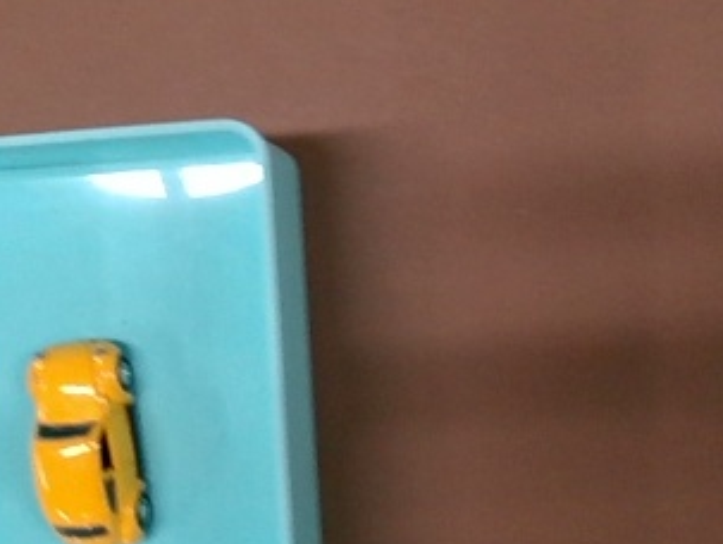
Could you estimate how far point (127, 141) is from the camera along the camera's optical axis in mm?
355

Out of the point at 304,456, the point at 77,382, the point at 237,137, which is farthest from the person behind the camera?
the point at 77,382

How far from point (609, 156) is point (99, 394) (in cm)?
25.8

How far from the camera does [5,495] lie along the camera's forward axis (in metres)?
0.475

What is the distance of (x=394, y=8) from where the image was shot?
1.370 ft

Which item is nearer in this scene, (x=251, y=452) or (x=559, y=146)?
(x=559, y=146)

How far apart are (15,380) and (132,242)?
98mm

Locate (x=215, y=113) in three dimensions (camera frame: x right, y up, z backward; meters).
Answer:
(-0.069, 0.075, -0.434)

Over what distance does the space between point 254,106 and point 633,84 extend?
0.558ft

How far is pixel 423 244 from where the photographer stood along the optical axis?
429mm

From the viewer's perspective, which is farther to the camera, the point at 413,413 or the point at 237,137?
the point at 413,413

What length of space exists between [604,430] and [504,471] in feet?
0.163

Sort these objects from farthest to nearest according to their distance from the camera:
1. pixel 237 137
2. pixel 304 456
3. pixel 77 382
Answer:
pixel 77 382, pixel 304 456, pixel 237 137

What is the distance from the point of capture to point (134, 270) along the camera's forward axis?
0.450m

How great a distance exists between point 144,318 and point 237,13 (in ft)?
0.505

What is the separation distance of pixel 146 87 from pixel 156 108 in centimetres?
1.1

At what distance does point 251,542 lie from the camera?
459 mm

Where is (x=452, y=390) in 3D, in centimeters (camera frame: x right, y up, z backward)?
(4.2, -5.5, -43.6)

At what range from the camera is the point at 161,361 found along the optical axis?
1.490 feet

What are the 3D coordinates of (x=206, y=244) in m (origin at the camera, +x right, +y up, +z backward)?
(-0.075, 0.013, -0.443)

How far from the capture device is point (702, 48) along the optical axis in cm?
40.4

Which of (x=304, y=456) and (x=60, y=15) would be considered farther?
(x=60, y=15)

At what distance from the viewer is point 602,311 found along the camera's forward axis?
0.423 metres
